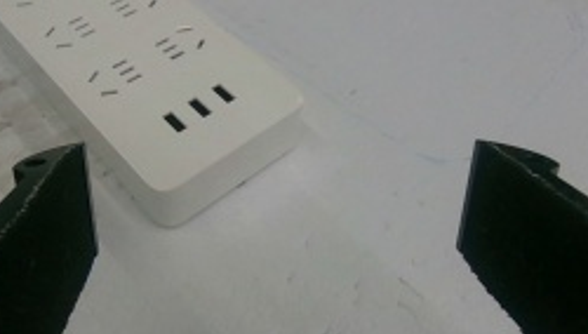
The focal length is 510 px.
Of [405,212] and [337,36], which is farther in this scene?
[337,36]

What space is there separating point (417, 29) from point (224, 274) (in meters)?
0.20

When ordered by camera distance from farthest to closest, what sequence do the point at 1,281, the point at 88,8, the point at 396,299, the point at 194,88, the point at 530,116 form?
the point at 530,116
the point at 88,8
the point at 194,88
the point at 396,299
the point at 1,281

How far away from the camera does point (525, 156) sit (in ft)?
0.34

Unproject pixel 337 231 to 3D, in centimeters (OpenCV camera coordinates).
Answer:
(1.9, 3.0, 23.6)

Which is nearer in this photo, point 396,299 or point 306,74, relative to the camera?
point 396,299

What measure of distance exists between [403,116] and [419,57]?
0.05 meters

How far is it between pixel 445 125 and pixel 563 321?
0.668 feet

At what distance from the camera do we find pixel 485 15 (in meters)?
0.34

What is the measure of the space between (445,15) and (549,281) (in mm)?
280

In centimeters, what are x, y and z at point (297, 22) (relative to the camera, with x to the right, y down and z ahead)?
(0.1, -8.8, 32.3)

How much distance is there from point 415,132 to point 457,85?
47 mm

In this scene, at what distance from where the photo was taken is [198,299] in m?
0.21

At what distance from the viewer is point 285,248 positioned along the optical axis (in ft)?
0.74

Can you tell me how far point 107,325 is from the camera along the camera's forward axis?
0.20m

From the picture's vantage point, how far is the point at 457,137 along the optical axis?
278mm

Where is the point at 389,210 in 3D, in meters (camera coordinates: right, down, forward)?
(0.044, 0.021, 0.246)

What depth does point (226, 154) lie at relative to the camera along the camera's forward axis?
21.8 cm

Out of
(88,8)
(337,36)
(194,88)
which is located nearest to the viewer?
(194,88)

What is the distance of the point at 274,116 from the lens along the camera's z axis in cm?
23.3

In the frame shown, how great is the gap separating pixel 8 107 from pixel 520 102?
0.913 feet

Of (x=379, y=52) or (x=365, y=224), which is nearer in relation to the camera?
(x=365, y=224)

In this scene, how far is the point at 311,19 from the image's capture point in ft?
1.07
